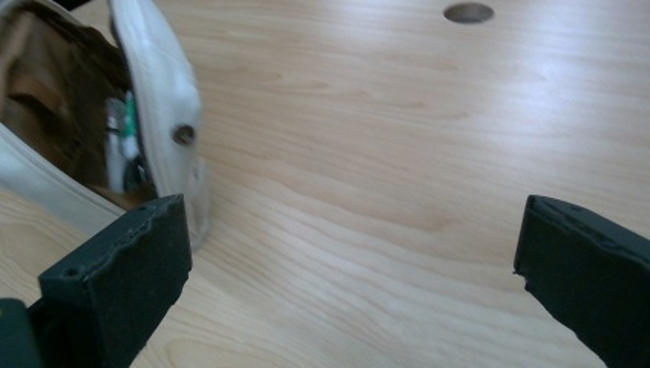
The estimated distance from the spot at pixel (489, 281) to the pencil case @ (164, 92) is 7.0 in.
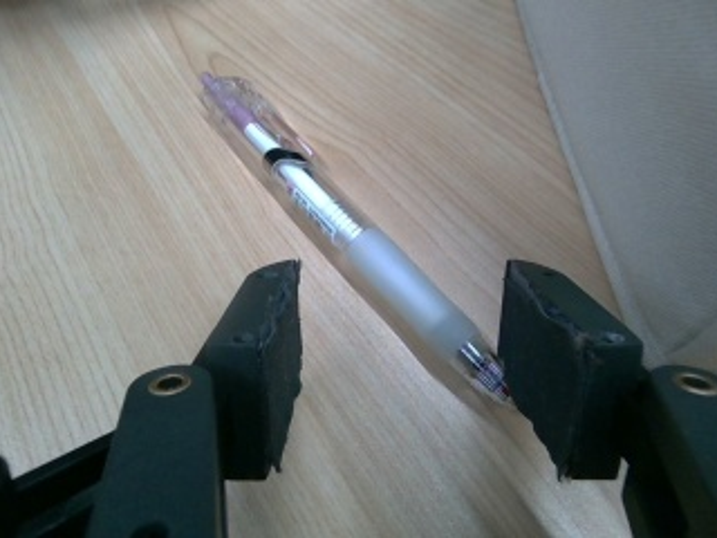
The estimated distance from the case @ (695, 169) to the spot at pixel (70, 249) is 6.0 in.
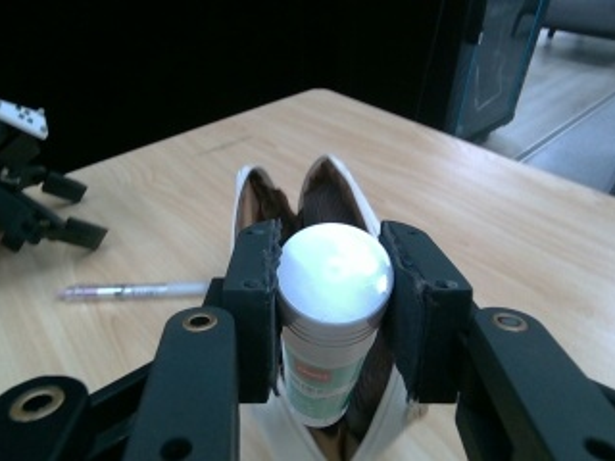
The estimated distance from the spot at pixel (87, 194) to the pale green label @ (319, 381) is 17.8 in.
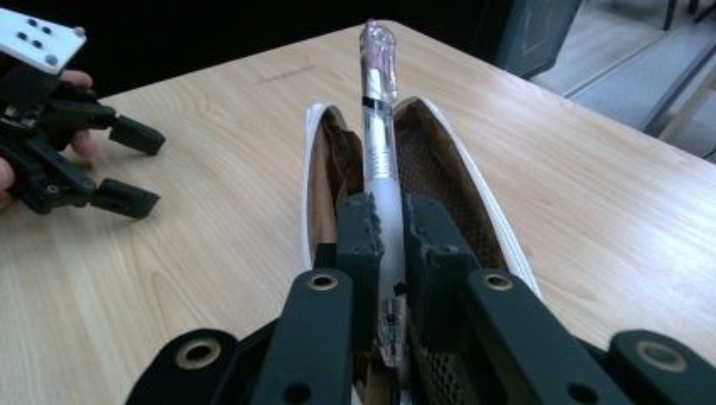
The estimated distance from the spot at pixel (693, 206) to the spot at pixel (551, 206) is 5.1 in.
